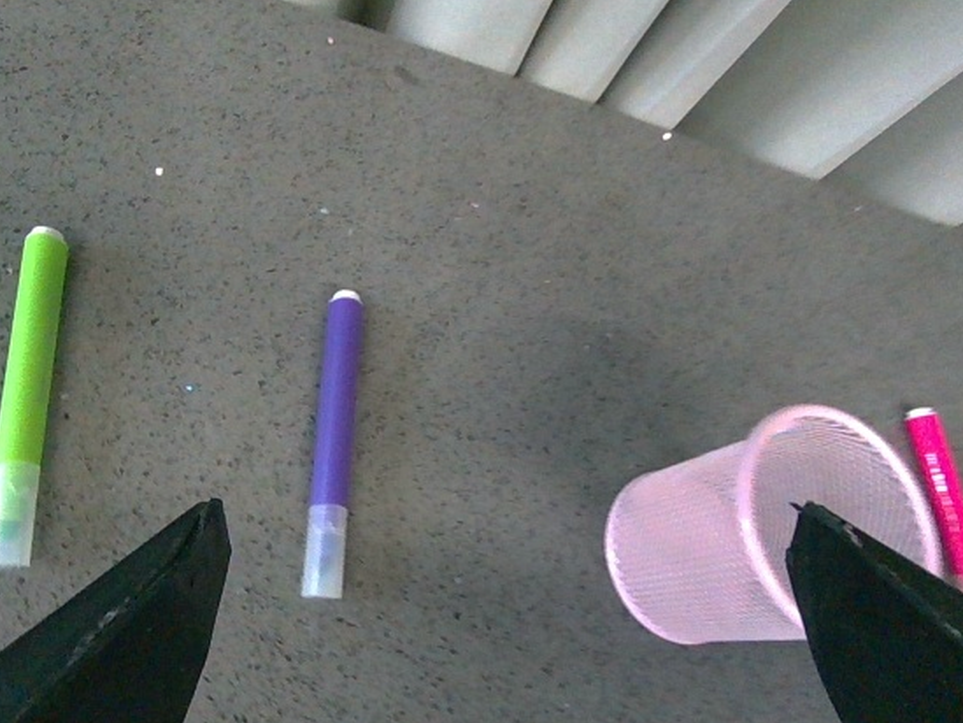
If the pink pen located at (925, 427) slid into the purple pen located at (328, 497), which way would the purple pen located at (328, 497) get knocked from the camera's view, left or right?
Left
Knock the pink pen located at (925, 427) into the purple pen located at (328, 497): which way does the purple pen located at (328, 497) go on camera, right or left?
Left
